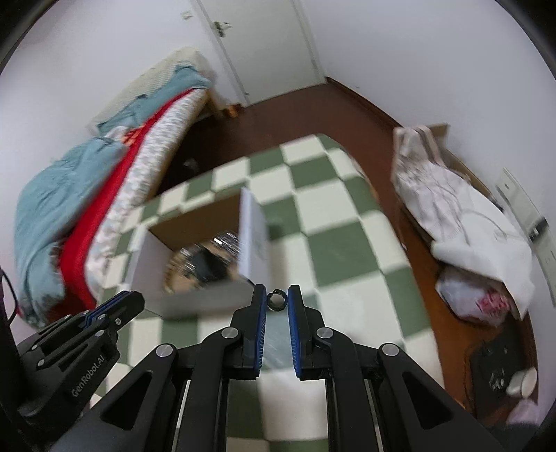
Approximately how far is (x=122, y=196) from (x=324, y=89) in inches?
78.54

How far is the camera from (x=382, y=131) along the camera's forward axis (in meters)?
1.079

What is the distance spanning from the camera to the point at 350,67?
1.157 meters

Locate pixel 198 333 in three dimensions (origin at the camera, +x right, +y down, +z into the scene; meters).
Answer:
(-0.099, 0.122, 0.238)

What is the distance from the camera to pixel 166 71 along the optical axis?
141.0 centimetres

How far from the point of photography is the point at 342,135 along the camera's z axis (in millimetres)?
1150

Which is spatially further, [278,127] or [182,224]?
[278,127]

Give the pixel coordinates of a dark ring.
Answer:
(277, 299)

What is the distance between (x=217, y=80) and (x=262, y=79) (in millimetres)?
463

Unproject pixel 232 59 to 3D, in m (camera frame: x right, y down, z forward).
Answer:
(-0.434, -1.715, 1.517)

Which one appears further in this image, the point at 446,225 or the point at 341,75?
the point at 341,75

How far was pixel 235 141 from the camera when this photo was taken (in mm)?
1517

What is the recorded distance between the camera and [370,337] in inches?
7.08

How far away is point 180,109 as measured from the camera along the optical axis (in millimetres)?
1096

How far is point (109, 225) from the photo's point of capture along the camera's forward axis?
0.488 meters

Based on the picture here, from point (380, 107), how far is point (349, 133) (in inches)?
12.00

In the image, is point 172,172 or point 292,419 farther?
point 172,172

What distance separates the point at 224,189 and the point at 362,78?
1395 mm
